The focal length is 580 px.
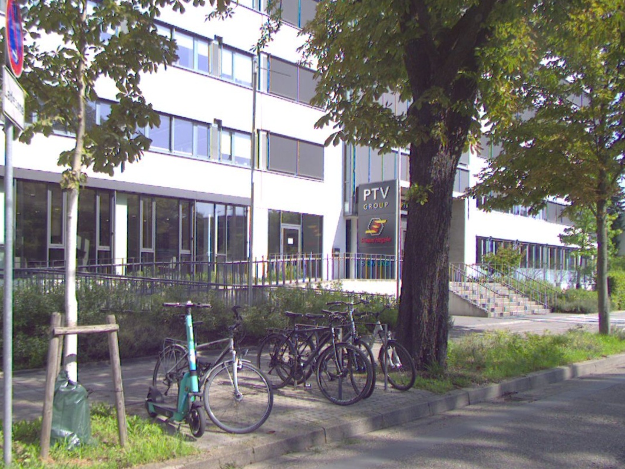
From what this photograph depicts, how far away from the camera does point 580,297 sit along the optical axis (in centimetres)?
2858

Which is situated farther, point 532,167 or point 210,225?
point 210,225

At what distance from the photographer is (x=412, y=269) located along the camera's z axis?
923 centimetres

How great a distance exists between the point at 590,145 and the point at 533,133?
1.49 meters

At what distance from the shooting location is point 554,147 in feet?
53.3

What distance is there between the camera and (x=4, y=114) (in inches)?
161

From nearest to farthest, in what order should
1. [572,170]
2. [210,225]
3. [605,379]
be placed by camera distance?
[605,379] → [572,170] → [210,225]

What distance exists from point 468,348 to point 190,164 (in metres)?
12.9

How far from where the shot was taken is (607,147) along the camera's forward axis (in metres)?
15.8

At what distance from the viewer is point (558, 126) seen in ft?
56.5

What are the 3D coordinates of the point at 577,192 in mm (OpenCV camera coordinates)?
(6160, -910, 15370)

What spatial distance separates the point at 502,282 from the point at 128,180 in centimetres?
1842

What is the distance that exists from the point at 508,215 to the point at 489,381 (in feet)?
111

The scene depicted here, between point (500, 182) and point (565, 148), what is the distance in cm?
166

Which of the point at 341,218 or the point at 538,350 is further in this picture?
the point at 341,218

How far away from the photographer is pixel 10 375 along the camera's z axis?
773cm

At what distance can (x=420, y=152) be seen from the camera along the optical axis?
928 cm

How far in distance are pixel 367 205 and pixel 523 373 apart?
17.8m

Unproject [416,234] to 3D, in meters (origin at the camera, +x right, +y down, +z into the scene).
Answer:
(1.50, 0.02, 9.19)

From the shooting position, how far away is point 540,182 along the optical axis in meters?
15.6

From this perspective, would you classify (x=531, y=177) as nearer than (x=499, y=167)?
Yes

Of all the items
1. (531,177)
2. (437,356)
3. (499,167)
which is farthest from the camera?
(499,167)

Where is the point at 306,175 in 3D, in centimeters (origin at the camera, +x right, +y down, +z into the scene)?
(-34, -241, 2581)
